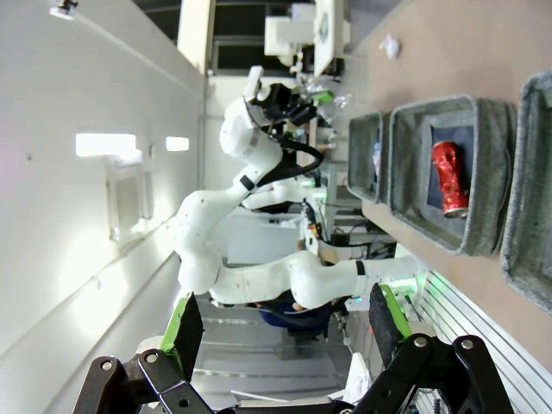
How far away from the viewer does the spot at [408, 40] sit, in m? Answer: 0.643 m, roughly.
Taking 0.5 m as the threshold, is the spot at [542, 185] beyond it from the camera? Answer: No.
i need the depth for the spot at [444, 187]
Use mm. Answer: The spot at [444, 187] sits about 461 mm away.
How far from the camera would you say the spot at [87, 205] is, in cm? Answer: 212.8 cm.
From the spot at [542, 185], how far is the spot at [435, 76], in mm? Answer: About 376 mm.
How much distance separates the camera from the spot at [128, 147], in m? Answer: Depth: 2.781 m.
